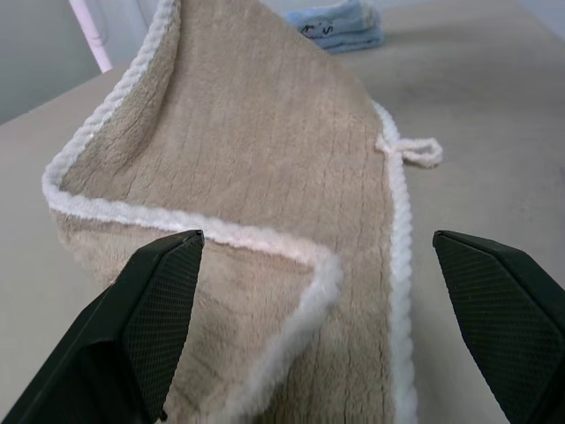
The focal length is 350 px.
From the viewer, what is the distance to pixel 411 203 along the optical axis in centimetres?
18.7

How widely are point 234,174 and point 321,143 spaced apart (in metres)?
0.061

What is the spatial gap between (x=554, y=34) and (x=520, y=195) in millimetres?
270

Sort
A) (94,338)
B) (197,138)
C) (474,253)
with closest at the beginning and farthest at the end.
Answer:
(94,338) < (474,253) < (197,138)

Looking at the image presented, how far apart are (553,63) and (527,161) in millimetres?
157

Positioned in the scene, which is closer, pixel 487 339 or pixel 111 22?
pixel 487 339

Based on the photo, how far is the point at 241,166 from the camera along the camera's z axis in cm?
21.4

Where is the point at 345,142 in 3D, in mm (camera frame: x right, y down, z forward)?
(41, -47, 227)

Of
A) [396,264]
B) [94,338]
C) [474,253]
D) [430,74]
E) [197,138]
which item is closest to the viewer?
[94,338]

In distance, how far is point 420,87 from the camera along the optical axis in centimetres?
29.7

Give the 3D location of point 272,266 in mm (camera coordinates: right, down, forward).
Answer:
(-5, 24, 157)

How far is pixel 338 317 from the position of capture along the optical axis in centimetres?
13.1

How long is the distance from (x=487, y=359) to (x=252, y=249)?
0.108 meters

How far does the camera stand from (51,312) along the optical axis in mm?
180

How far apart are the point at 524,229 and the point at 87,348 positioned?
0.585 ft

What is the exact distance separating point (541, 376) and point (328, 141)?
0.183 metres

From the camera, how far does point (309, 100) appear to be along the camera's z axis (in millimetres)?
239

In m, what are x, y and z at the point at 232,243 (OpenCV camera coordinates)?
(-0.025, 0.014, 0.168)

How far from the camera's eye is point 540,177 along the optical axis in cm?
18.3

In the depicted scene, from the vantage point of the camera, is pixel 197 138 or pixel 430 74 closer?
pixel 197 138

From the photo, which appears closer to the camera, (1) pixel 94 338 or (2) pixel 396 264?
(1) pixel 94 338

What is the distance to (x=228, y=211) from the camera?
0.622 ft

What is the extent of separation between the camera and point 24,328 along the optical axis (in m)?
0.179
